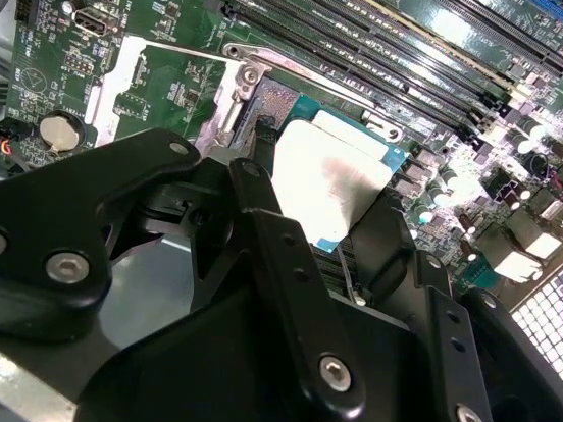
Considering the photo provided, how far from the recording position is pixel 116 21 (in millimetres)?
189

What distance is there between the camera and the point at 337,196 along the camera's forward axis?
14.9cm

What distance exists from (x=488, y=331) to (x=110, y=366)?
8.9 cm

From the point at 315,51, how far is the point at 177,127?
0.272ft

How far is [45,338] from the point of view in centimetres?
6.1

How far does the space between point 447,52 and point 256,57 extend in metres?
0.092

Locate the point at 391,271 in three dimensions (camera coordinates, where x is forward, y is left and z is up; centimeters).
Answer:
(12.4, -3.4, -1.9)

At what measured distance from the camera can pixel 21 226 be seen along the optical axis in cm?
6.4

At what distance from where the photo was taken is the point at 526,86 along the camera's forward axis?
0.202 metres

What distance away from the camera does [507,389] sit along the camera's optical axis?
0.092 m

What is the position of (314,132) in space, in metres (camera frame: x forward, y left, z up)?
(0.134, -0.011, 0.026)

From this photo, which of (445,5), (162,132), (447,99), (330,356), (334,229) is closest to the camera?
(330,356)

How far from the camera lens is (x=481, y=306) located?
107mm

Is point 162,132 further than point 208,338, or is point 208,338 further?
point 162,132

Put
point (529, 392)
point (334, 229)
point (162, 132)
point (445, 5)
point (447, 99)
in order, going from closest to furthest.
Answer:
1. point (529, 392)
2. point (162, 132)
3. point (334, 229)
4. point (445, 5)
5. point (447, 99)

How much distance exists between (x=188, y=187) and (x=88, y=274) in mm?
42

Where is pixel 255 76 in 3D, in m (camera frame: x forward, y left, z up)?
(0.196, 0.013, 0.065)

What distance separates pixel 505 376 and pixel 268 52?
16.4 centimetres

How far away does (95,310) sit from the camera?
0.062 meters

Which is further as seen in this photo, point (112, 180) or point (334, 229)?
point (334, 229)

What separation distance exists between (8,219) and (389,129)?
0.187 meters

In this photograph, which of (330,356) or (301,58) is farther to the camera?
(301,58)

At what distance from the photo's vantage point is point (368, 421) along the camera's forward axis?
2.56 inches
